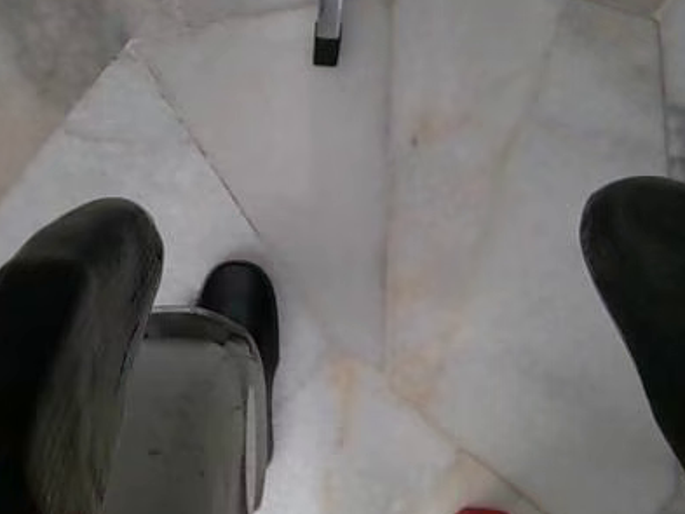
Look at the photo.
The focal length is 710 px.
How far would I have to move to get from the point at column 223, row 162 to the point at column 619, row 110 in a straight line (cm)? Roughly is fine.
Roughly 36 centimeters
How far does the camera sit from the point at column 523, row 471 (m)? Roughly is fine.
Roughly 0.67 meters
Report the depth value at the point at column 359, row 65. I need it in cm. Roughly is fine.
Roughly 63 centimeters
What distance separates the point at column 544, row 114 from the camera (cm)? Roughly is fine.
Roughly 64 centimeters
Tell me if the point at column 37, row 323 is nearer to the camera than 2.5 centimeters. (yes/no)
No
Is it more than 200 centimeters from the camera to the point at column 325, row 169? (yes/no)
No
